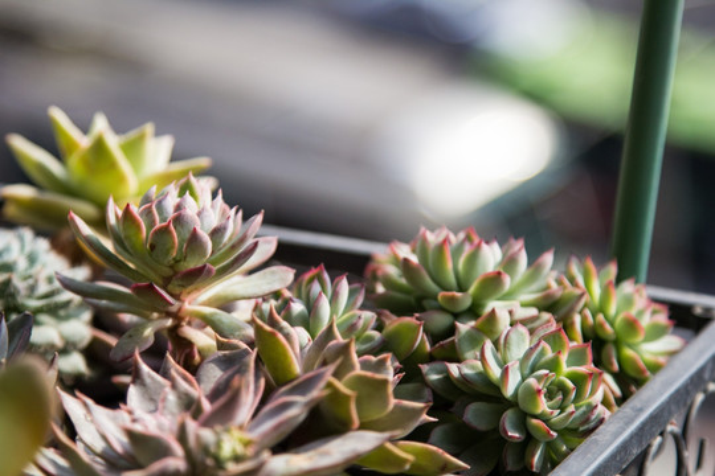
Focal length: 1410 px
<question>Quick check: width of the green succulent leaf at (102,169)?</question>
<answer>0.022 meters.</answer>
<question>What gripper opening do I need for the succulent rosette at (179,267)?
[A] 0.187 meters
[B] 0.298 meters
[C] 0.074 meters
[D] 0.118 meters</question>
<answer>C</answer>
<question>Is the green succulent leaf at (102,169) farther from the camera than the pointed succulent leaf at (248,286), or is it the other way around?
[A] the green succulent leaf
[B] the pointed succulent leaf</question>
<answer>A</answer>
